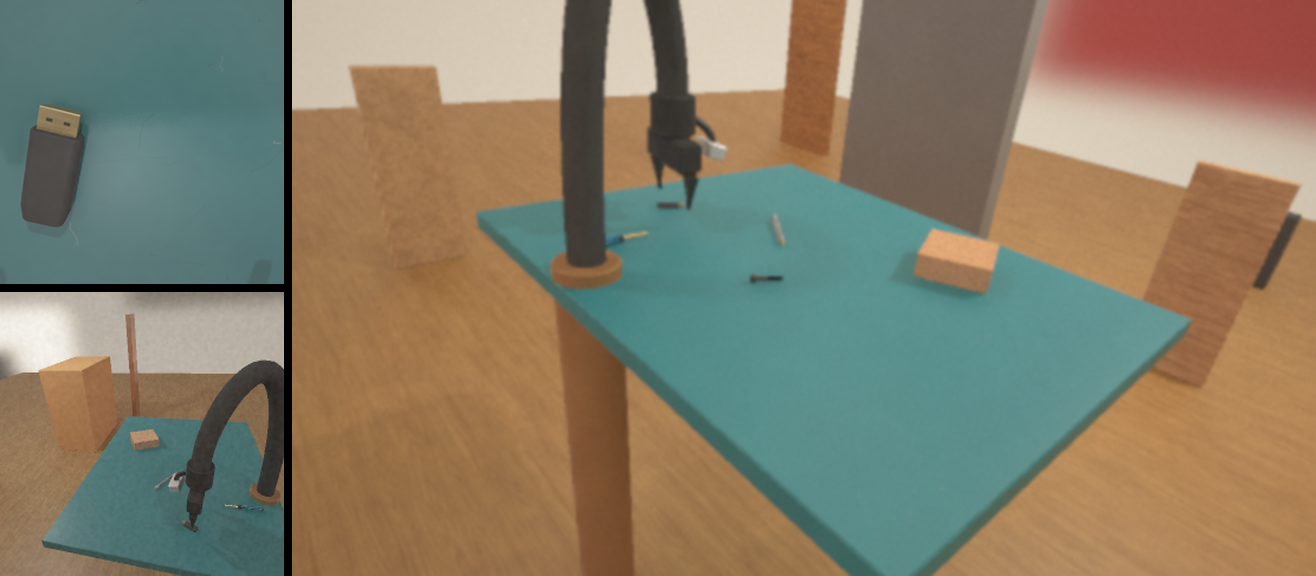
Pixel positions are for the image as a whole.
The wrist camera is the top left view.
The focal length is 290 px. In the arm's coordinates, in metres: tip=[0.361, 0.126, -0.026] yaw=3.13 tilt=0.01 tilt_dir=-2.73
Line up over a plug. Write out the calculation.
Plug: at (52, 166)
Spot straight below the gripper: (153, 181)
Offset right in the picture ≈ -0.035 m
Offset up in the picture ≈ 0.013 m
Picture right, in the arm's axes = (cos(yaw), sin(yaw)) = (cos(3.13), sin(3.13)) = (-1.000, 0.012)
Picture up, in the arm's axes = (-sin(yaw), cos(yaw)) = (-0.012, -1.000)
Move = offset right × picture right + offset up × picture up = -0.035 × (-1.000, 0.012) + 0.013 × (-0.012, -1.000) = (0.035, -0.013) m
Target = tip + move = (0.361, 0.126) + (0.035, -0.013) = (0.396, 0.113) m
Length of the move = √(0.035² + (-0.013)²) = 0.037 m
Lined up before the move (within 0.02 m)? 0.037 ≥ 0.02, so no
